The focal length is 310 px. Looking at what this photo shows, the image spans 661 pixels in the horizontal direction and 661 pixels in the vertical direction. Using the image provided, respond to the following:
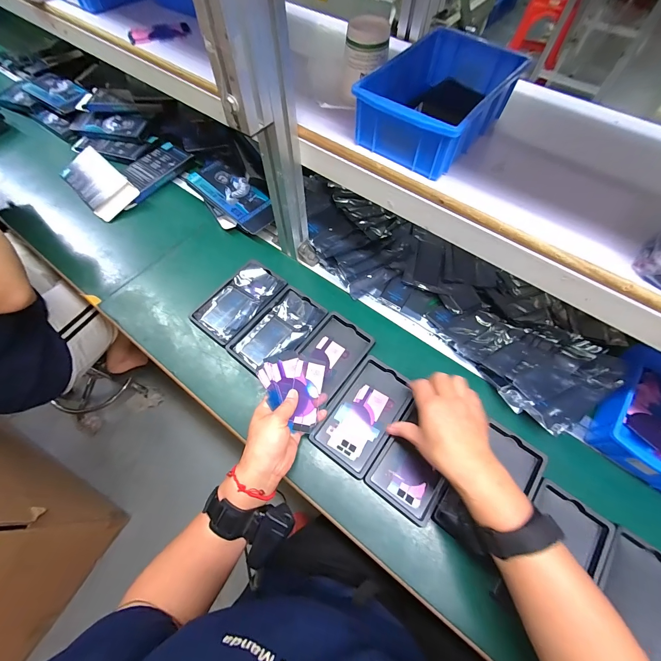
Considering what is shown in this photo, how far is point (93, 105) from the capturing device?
70.9 centimetres

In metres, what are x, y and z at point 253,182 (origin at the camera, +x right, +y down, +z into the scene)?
(-0.157, -0.300, 0.625)

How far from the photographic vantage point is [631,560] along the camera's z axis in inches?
14.77

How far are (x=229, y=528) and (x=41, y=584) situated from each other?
33.01 inches

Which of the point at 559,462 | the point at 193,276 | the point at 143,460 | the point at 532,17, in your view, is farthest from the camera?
the point at 532,17

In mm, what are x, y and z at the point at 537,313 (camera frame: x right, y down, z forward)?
(354, -30, 525)

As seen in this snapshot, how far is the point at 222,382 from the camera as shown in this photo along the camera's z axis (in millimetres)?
485

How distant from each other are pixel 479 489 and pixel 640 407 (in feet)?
1.15

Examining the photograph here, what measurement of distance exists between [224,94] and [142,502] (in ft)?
4.00

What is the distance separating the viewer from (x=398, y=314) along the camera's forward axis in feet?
1.78

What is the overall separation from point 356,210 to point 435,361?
32.1cm

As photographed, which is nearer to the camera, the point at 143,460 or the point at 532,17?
the point at 143,460

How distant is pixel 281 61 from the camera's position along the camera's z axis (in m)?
0.33

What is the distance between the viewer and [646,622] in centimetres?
35.5

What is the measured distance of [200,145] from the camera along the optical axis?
0.63m

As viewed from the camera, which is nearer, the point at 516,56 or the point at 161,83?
the point at 516,56

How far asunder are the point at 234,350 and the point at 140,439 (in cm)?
89.1

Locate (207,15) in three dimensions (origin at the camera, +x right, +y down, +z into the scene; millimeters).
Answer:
(-110, -282, 275)

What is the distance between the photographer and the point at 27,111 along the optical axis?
75.9cm

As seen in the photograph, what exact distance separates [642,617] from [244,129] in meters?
0.72

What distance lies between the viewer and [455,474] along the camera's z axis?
0.32 m

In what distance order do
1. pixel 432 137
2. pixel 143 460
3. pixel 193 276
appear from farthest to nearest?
1. pixel 143 460
2. pixel 193 276
3. pixel 432 137

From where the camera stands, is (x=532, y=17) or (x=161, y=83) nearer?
(x=161, y=83)
